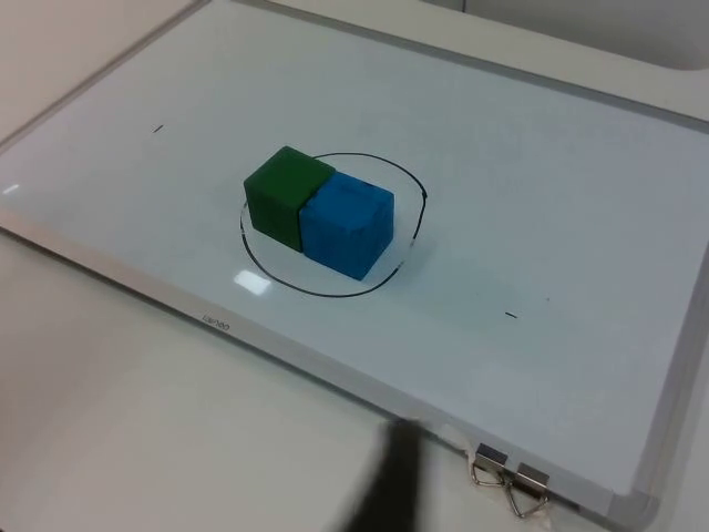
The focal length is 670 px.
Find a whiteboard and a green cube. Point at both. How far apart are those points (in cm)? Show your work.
Whiteboard: pixel (525, 324), depth ~ 46.1 cm
Green cube: pixel (291, 176), depth ~ 48.9 cm
Gap across the image ~ 19.3 cm
Depth gap = 48.9 - 46.1 = 2.8 cm
Distance = sqrt(gap across the image**2 + depth gap**2) = sqrt(19.3**2 + 2.8**2) = 19.5 cm
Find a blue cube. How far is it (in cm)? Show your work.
Position in the image: (348, 216)
Edges: (327, 266), (365, 182)
Size in the image = sqrt((365 - 327)**2 + (266 - 182)**2) = 92 px
Actual size ~ 6.6 cm
Depth = focal length * actual size / size in the image = 670 * 6.6 / 92 = 48.1 cm
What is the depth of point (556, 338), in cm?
45.2
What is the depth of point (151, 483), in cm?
39.8
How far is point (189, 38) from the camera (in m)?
0.710
